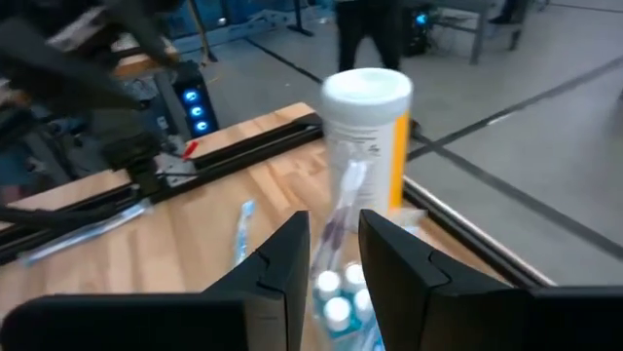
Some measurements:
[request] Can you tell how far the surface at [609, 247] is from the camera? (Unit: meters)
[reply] ~1.34 m
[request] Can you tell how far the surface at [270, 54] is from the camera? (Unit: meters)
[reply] ~3.94 m
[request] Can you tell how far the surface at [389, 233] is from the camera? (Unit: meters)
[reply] ~0.09 m
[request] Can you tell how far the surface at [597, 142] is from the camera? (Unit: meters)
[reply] ~1.89 m
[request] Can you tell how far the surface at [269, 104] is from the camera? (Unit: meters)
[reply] ~2.80 m
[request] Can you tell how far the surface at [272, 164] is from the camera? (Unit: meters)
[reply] ~0.63 m
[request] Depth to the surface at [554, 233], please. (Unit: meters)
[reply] ~1.42 m
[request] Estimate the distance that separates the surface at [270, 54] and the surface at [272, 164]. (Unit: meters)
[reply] ~3.63 m
